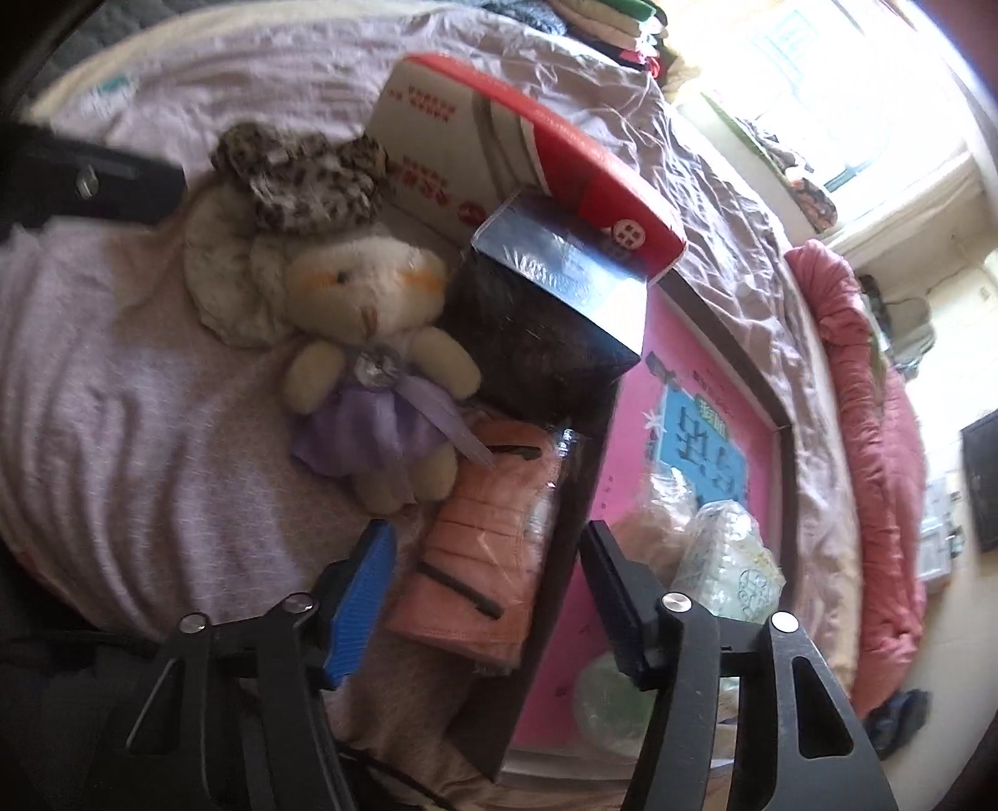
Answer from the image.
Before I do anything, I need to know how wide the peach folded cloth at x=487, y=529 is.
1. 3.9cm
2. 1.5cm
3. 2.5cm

1.

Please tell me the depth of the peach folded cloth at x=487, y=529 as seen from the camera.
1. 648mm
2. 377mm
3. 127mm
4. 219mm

3.

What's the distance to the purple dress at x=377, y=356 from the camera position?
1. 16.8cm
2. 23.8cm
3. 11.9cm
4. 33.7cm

3.

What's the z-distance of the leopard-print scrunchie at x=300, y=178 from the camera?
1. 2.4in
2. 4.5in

2.

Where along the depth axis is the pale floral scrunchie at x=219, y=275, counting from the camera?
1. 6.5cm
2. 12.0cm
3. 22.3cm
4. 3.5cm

2.

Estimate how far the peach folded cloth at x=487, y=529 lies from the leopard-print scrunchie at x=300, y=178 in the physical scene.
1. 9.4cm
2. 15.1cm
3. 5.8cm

2.

